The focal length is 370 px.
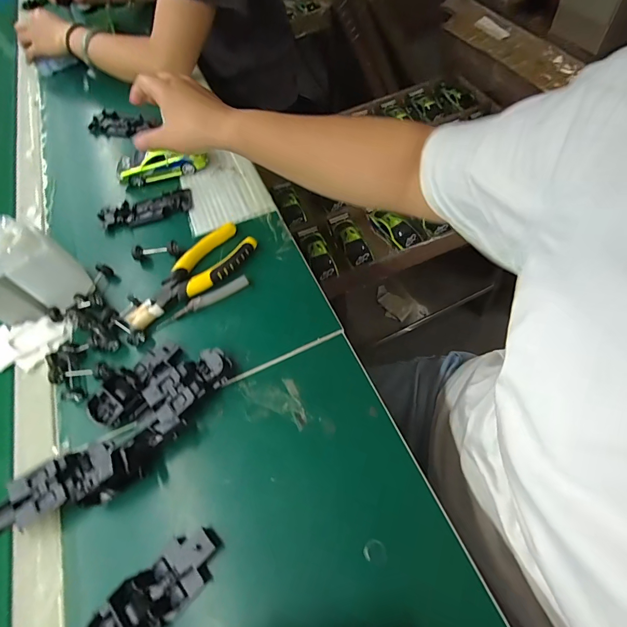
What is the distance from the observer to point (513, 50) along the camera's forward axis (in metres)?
0.777

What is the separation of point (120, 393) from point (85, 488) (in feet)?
0.302

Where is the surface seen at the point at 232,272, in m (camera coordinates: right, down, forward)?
(-0.094, -0.047, 0.431)

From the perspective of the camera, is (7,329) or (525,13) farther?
(525,13)

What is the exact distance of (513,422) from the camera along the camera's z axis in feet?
0.888

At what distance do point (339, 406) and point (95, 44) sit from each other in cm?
71.8

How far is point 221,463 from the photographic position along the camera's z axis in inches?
13.28

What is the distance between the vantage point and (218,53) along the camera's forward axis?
28.63 inches

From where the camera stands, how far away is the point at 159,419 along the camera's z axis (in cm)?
34.1

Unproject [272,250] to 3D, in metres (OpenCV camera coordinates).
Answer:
(-0.049, -0.075, 0.450)

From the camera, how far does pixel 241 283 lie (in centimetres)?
42.5

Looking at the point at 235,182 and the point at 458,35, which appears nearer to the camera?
the point at 235,182

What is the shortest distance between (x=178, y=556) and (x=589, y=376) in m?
0.317

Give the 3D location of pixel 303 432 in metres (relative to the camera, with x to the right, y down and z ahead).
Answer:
(-0.009, 0.108, 0.340)

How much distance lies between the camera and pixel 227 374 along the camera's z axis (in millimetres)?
362

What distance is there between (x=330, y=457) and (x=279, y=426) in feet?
0.176

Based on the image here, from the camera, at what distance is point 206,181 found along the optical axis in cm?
51.9

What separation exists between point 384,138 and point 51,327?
0.406 meters

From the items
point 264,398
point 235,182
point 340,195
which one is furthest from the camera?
point 235,182

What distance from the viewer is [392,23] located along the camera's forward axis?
1.279 meters

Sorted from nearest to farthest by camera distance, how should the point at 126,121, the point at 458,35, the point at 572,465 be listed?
the point at 572,465
the point at 126,121
the point at 458,35

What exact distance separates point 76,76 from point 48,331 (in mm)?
627

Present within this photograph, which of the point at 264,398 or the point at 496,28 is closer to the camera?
the point at 264,398
